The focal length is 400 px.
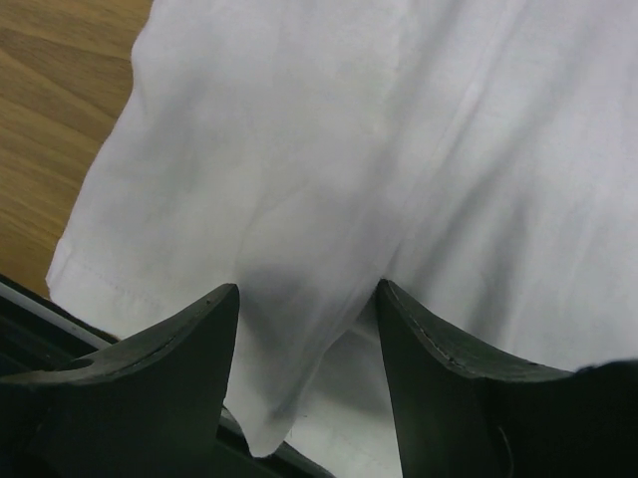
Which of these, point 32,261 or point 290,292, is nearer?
point 290,292

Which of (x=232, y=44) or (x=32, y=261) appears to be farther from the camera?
(x=32, y=261)

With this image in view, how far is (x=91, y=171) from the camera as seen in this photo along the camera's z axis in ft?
0.538

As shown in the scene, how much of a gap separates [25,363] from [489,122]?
0.238 metres

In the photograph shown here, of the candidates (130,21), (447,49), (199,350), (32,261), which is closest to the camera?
(199,350)

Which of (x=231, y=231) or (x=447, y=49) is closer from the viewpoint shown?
(x=447, y=49)

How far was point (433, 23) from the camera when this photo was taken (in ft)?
0.409

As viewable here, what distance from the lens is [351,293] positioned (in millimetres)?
147

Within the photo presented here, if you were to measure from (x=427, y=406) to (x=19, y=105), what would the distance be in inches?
7.74

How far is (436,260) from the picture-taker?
0.141 m

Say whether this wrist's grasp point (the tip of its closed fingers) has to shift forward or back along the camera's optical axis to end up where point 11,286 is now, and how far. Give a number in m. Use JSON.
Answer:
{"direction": "forward", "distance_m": 0.041}

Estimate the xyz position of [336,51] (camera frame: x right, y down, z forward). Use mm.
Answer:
(5, -65, 134)

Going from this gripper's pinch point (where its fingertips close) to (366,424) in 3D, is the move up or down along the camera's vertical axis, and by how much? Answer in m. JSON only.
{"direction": "down", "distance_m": 0.055}

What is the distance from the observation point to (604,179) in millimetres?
124

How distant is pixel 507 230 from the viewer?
13.4cm

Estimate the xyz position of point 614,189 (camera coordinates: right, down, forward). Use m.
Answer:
(0.094, -0.017, 0.124)

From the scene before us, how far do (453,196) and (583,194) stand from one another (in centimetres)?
4.1

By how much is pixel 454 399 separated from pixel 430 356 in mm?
15

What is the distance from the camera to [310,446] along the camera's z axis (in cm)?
17.0

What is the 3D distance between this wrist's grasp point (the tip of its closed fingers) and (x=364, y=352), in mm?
32

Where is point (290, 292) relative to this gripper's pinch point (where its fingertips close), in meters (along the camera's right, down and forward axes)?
(-0.006, 0.000, 0.003)

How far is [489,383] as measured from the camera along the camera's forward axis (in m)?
0.053

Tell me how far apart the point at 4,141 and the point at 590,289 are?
0.796ft

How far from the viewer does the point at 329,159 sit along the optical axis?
0.462 ft

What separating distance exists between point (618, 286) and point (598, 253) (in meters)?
0.013

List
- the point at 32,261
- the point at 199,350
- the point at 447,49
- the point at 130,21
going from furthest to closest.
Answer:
the point at 32,261 > the point at 130,21 > the point at 447,49 > the point at 199,350

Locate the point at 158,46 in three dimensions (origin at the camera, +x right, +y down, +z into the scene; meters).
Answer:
(-0.060, -0.073, 0.145)
